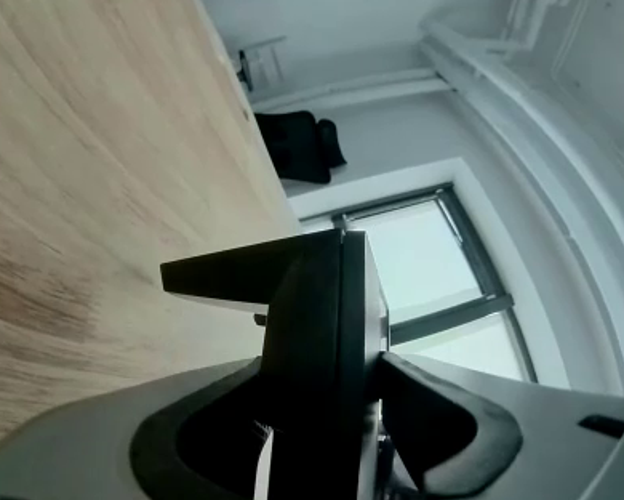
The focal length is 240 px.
- What's the camera depth reading for the surface at x=444, y=350?
- 1.33 m
- How far is the surface at x=456, y=308 from where the picture was taken?
- 1.34 m
- Please tell me whether the surface at x=464, y=162 or the surface at x=188, y=161 is farther from the camera.
- The surface at x=464, y=162
- the surface at x=408, y=93 or the surface at x=207, y=358 nearer to camera
- The surface at x=207, y=358
